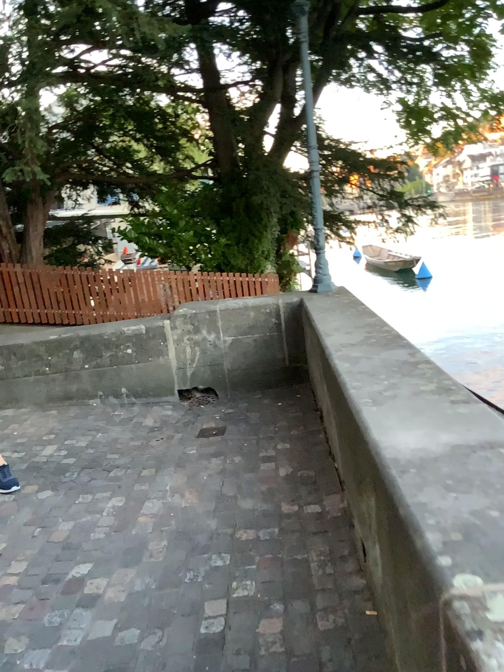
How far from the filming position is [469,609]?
996mm

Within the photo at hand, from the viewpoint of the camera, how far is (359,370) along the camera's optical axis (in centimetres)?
248

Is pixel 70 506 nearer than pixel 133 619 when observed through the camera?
No

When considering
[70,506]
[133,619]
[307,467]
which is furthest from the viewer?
[307,467]

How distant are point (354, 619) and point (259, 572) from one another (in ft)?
1.53

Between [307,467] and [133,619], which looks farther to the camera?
[307,467]

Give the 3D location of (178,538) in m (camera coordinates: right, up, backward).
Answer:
(-0.34, -0.99, -2.63)

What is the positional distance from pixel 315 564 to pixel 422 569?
123 cm

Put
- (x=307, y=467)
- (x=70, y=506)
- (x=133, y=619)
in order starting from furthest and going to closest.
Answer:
1. (x=307, y=467)
2. (x=70, y=506)
3. (x=133, y=619)

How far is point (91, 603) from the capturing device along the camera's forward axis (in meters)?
2.21

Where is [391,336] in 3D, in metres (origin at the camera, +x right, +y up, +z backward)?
(0.76, -0.04, -3.04)

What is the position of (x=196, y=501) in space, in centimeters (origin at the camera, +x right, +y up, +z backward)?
(-29, -93, -299)

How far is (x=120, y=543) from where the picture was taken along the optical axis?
2637 mm

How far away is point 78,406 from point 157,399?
2.22 ft

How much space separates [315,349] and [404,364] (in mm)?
1250

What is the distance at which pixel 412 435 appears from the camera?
5.67 feet

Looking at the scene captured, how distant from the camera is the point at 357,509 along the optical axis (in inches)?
93.3

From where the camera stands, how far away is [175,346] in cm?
495

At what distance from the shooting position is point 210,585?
88.4 inches

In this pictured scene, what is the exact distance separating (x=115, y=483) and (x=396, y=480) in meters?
2.23

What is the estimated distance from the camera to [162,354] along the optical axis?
496cm

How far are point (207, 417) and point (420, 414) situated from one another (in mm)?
2680
